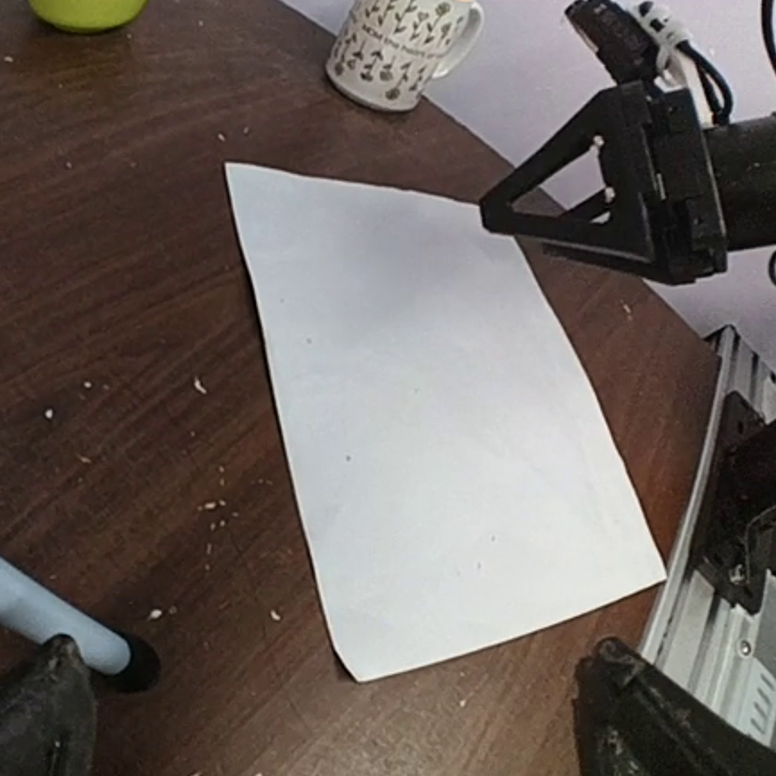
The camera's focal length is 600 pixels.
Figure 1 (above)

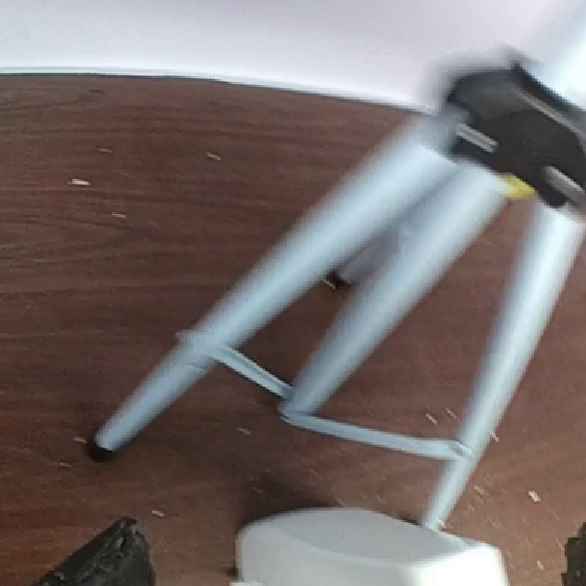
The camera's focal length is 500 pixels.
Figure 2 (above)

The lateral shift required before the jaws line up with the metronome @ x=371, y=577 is 0.005 metres right.
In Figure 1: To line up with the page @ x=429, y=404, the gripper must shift right.
